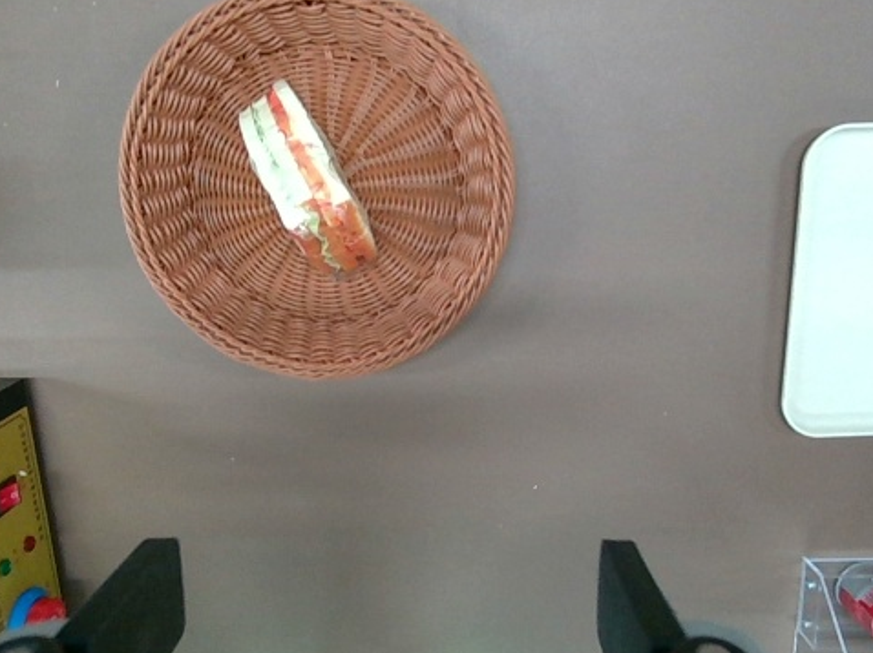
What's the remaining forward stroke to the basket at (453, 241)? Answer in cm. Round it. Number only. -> 42
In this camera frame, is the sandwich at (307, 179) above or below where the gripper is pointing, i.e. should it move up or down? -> up
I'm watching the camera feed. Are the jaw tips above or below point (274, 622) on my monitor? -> above
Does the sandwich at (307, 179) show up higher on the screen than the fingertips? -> yes
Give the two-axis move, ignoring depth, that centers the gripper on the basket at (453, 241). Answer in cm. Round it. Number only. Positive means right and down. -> (2, -5)
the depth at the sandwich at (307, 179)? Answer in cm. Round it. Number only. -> 47
